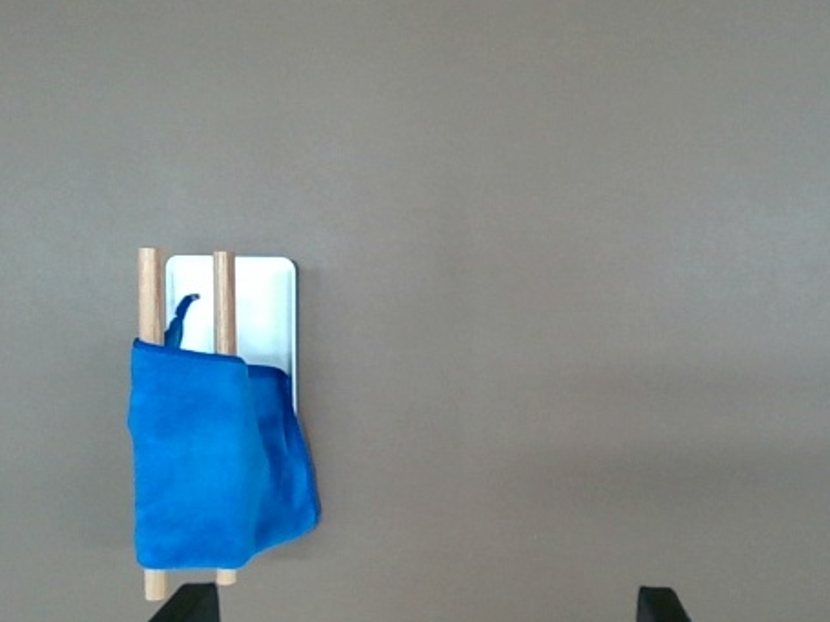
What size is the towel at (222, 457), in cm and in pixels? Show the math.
Physical size: about 15.4 cm
Opposite edges: (216, 355), (229, 568)
Size in pixels = sqrt((229 - 216)^2 + (568 - 355)^2) = 213 px
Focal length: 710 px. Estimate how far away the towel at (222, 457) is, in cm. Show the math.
Depth = focal length * physical size / size in pixels = 710 * 15.4 / 213 = 51.3 cm
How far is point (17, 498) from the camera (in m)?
0.600
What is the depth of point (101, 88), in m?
0.579
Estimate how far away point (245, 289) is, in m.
0.590
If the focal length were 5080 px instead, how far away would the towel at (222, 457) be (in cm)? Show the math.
Depth = focal length * physical size / size in pixels = 5080 * 15.4 / 213 = 367.3 cm
